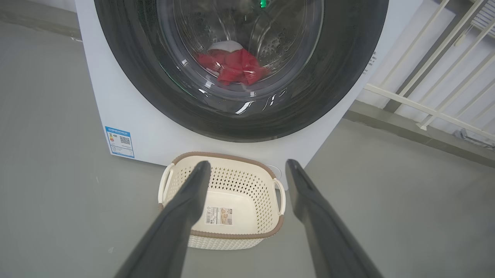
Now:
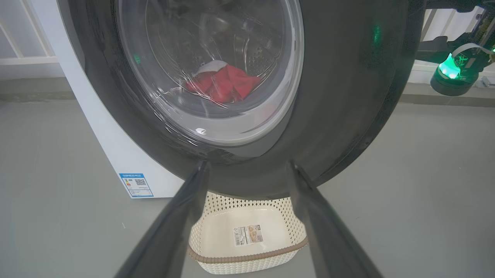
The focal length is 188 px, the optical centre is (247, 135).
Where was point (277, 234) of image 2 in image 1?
[245, 221]
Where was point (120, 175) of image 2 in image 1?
[106, 128]
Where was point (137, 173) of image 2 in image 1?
[124, 131]
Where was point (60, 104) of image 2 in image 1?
[53, 40]
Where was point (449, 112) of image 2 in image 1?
[425, 152]
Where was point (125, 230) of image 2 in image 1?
[98, 184]
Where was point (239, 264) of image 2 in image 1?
[208, 239]
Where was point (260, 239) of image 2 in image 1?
[230, 222]
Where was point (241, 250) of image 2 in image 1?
[210, 228]
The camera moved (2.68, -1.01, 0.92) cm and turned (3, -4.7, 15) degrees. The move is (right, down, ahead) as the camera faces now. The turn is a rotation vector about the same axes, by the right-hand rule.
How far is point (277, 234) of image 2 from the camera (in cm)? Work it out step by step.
In image 1: (245, 221)
Lens distortion: small
Without the rotation = (245, 221) rotated by (-3, 4.7, -15) degrees = (285, 229)
Parallax in x = 285 - 277 = 8 px, too small to triangulate
Estimated depth ~ 51.6 cm
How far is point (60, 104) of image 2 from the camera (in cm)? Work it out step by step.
In image 1: (53, 40)
Lens distortion: too large to triangulate
Estimated depth ~ 101.4 cm
